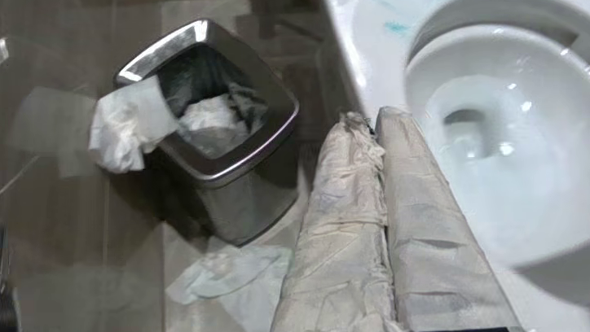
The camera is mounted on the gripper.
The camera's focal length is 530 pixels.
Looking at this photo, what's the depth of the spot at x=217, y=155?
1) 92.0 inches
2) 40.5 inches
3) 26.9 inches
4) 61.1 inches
3)
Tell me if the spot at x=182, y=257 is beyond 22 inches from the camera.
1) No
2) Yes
2)
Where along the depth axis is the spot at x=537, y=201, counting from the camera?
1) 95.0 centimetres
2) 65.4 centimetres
2)
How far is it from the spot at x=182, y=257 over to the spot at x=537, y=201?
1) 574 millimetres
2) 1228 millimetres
1)
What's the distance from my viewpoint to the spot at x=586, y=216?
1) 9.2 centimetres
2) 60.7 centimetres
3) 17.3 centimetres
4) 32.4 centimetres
2)
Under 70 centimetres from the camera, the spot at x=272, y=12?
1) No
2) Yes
1)
